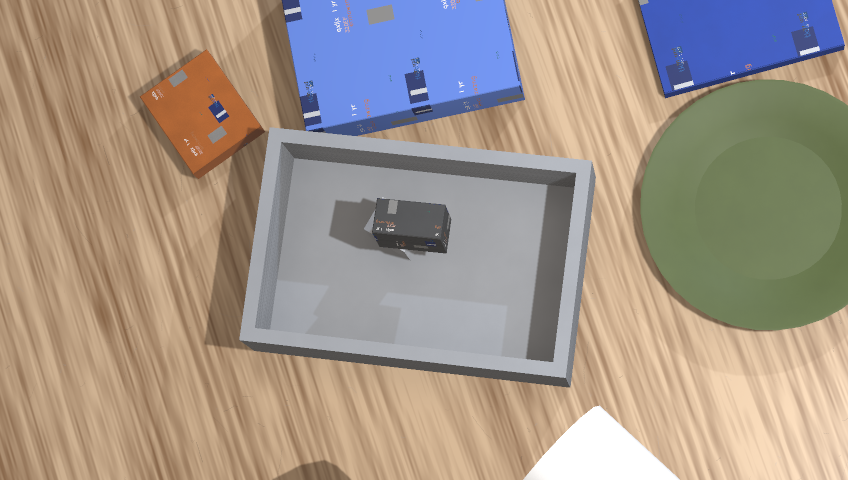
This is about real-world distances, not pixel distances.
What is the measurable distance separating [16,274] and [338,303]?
31.4cm

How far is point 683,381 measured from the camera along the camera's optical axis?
2277 millimetres

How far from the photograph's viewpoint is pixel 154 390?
2.333 metres

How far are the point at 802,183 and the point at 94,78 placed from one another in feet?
2.250

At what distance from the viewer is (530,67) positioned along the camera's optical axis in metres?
2.346

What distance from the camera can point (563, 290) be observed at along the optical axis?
222.9 cm

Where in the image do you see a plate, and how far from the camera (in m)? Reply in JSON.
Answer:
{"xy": [753, 204], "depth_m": 2.294}

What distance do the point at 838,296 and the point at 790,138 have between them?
0.158m

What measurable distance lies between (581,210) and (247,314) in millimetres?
319

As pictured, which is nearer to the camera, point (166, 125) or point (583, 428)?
point (583, 428)

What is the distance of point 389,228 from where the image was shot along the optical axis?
2.230 m

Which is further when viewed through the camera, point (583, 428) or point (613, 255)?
point (613, 255)

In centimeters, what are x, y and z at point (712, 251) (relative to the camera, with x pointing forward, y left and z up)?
(229.1, -26.7, -1.1)

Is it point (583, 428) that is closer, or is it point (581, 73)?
point (583, 428)

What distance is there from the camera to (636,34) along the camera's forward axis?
2340 millimetres

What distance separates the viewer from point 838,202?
7.497 ft

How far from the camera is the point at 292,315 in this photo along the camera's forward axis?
91.63 inches

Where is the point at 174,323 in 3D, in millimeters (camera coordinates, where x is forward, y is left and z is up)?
(2342, 236, -79)
